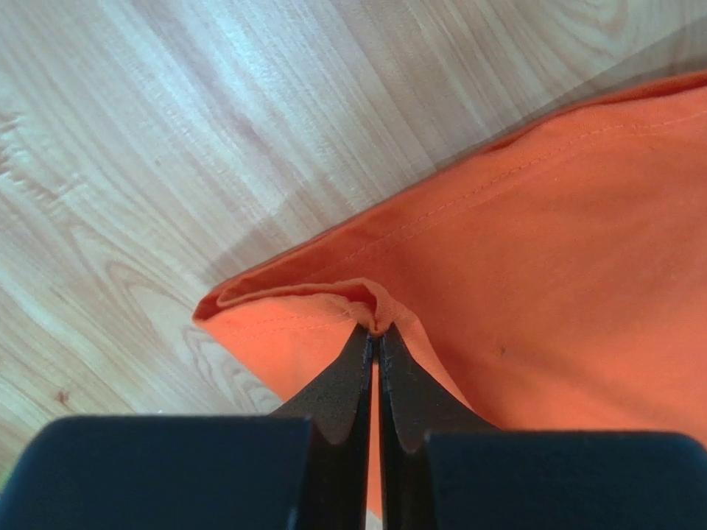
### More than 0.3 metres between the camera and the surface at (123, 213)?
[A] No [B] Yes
[A]

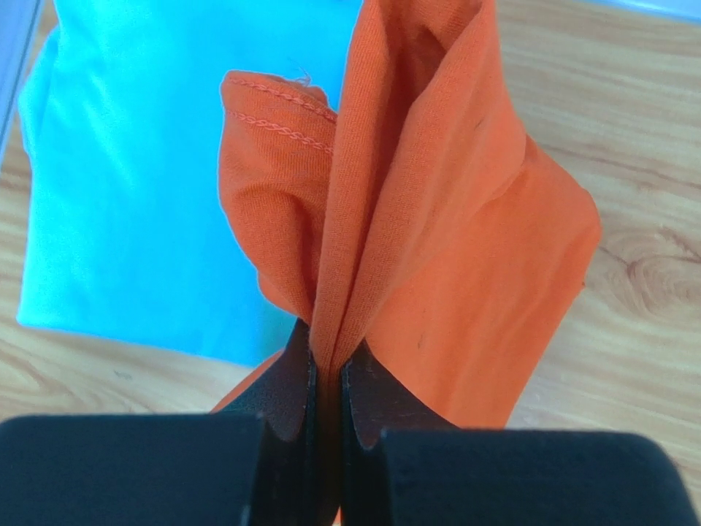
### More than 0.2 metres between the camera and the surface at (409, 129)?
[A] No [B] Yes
[A]

